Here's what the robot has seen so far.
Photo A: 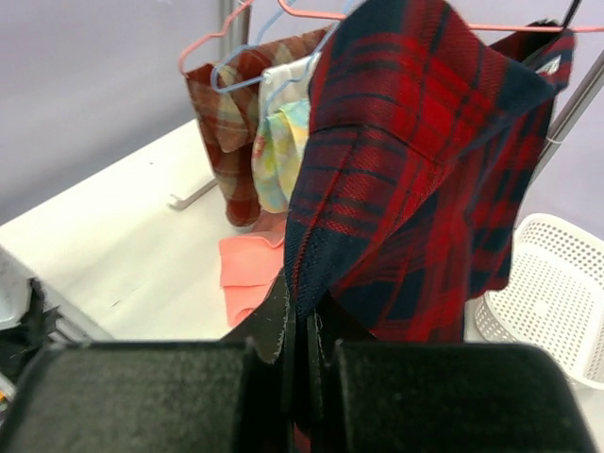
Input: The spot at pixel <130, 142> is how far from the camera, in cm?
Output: Roughly 87.6 cm from the viewpoint.
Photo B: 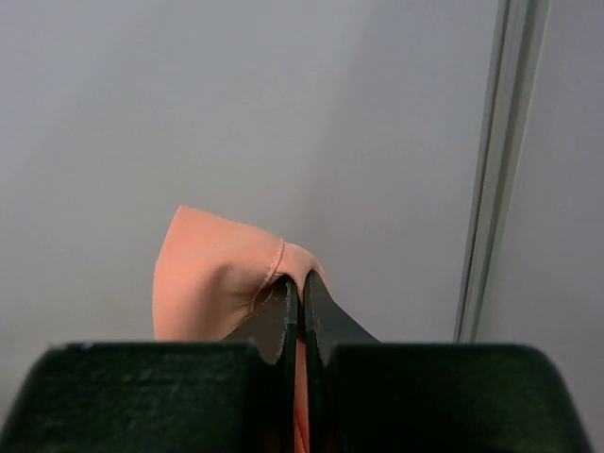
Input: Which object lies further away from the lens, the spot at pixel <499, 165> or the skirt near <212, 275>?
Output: It's the spot at pixel <499, 165>.
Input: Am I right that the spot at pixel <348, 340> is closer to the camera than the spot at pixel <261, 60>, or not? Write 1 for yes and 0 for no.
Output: 1
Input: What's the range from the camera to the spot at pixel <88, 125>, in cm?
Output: 34.6 cm from the camera.
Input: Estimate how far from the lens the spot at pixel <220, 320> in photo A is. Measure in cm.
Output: Depth: 60.8 cm.
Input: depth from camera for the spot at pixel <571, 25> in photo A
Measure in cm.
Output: Looks like 59.7 cm.
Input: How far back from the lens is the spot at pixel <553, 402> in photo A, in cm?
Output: It's 3.1 cm away.
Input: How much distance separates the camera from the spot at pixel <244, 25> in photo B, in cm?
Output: That's 32.9 cm.
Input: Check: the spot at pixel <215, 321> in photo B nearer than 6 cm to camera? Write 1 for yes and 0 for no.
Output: 0
